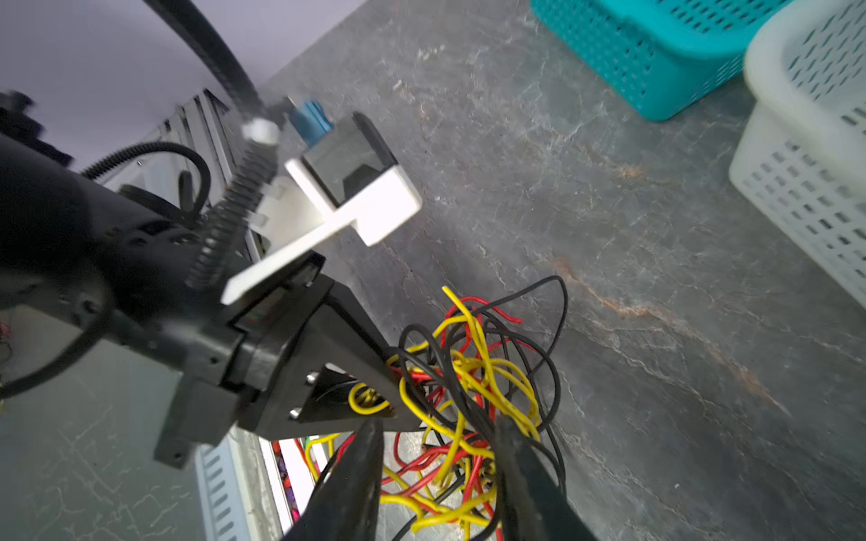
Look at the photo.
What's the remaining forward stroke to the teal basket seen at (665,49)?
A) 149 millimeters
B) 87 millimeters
A) 149 millimeters
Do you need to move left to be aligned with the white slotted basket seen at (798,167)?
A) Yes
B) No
B) No
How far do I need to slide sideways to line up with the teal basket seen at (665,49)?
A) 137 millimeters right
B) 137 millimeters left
A) 137 millimeters right
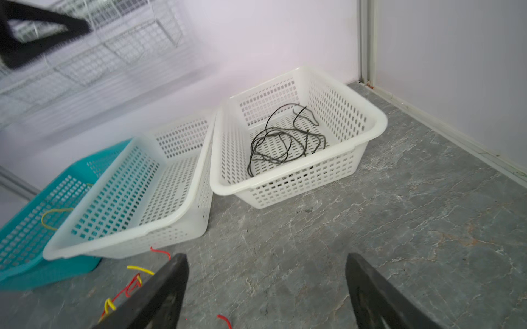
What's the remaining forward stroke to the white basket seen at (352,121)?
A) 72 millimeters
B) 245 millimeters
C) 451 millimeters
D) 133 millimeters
B) 245 millimeters
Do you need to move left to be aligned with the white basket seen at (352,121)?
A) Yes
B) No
B) No
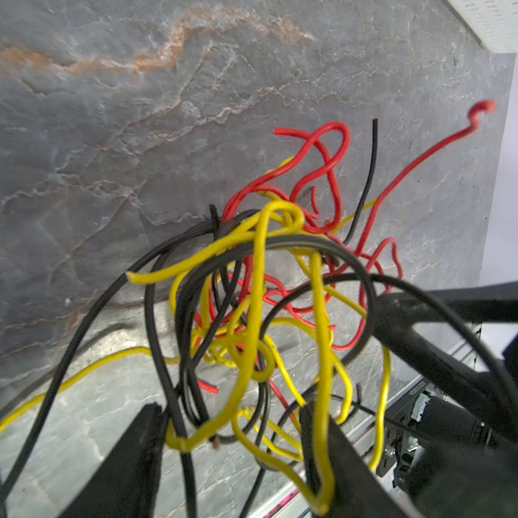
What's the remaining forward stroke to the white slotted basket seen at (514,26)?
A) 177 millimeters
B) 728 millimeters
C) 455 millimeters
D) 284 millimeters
D) 284 millimeters
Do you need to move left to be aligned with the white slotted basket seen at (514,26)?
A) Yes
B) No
B) No
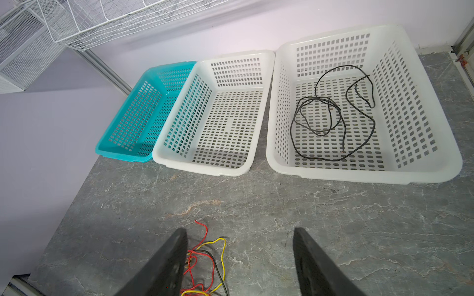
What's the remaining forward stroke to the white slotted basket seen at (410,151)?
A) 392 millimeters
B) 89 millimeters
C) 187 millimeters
C) 187 millimeters
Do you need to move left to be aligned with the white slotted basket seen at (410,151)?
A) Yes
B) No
B) No
